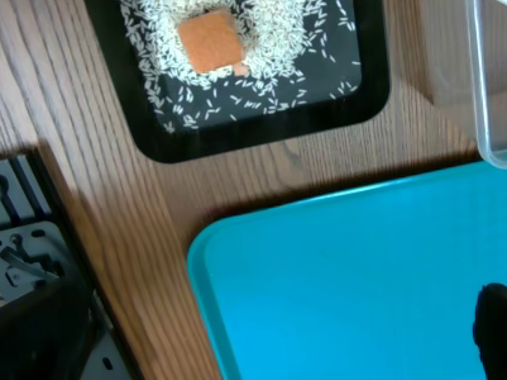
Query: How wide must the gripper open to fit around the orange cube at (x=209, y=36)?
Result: 0.036m.
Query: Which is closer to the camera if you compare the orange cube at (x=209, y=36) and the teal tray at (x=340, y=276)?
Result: The orange cube.
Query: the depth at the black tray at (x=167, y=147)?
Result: 0.322m.
